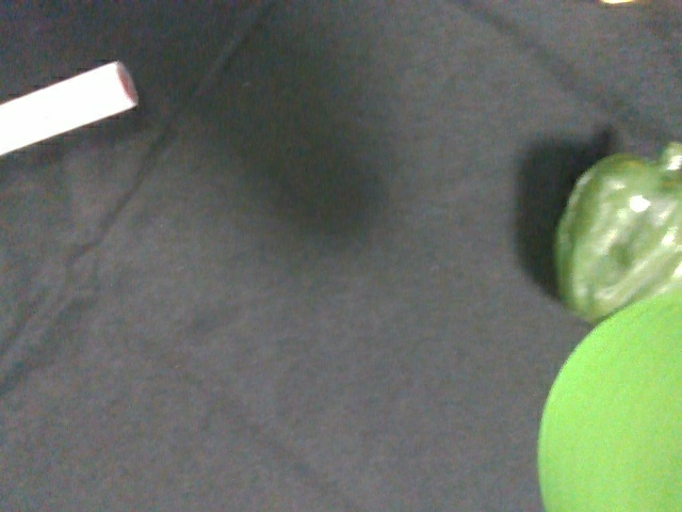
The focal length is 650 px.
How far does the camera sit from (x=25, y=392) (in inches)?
10.33

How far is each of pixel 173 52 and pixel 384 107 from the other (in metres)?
0.09

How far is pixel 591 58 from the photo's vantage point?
254 millimetres

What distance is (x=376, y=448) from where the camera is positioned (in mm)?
257

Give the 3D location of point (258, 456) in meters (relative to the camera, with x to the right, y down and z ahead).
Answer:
(-0.033, 0.079, 0.259)

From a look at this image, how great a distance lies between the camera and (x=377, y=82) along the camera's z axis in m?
0.26

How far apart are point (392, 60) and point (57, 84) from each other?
13.0 cm

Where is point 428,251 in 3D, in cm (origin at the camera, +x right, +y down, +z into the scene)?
(3.4, -0.2, 25.7)

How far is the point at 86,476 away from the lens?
261mm

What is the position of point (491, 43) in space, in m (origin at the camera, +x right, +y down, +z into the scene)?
(0.059, -0.084, 0.255)

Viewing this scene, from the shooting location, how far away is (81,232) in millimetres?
262

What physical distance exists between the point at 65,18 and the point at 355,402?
7.56 inches

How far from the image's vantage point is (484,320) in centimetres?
25.6

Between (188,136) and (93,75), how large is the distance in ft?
0.13

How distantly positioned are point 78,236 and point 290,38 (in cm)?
11.6

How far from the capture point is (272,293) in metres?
0.26

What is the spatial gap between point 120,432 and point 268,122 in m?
0.14

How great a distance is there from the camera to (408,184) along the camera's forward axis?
257 mm
